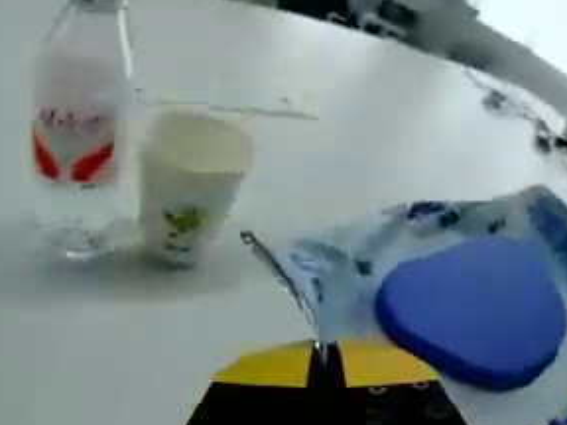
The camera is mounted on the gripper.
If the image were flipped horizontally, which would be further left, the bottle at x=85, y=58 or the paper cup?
the paper cup
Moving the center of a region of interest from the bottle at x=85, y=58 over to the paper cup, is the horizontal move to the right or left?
right
